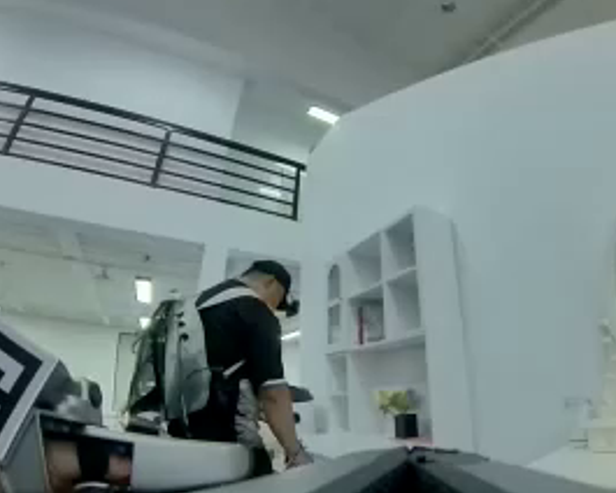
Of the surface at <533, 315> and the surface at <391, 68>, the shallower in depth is the surface at <533, 315>.
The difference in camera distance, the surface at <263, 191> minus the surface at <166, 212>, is 70 cm.
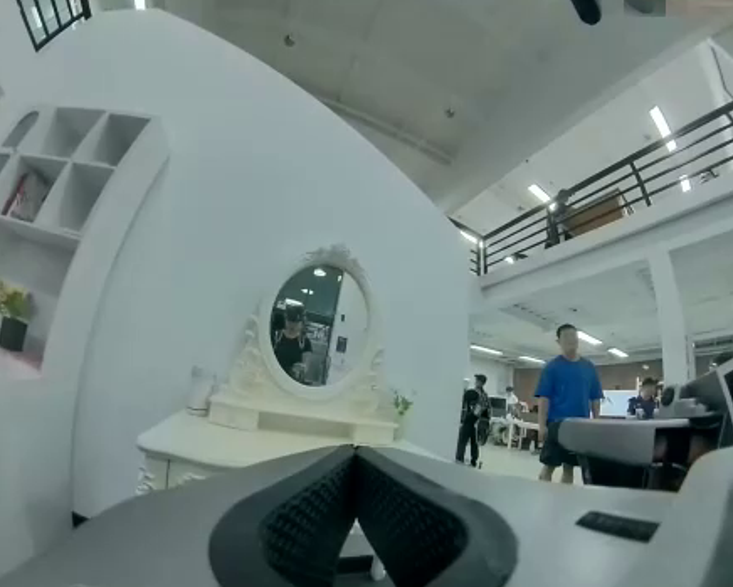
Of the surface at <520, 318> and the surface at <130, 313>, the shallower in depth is the surface at <130, 313>.
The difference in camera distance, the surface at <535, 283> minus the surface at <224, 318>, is 234 cm.
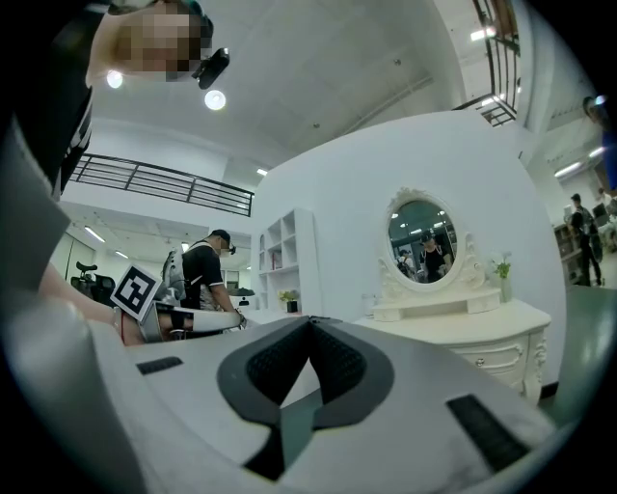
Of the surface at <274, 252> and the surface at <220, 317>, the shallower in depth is the surface at <220, 317>.
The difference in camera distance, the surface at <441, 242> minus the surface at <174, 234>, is -222 cm.
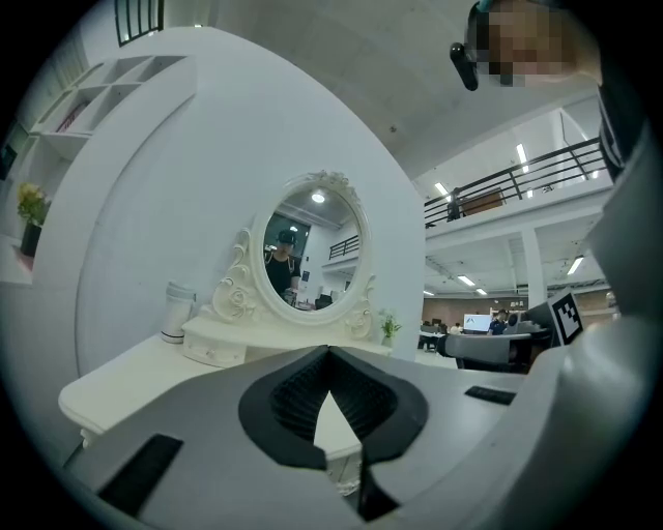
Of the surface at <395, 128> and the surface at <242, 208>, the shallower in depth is the surface at <242, 208>.
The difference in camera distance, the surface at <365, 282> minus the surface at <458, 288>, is -434 cm.
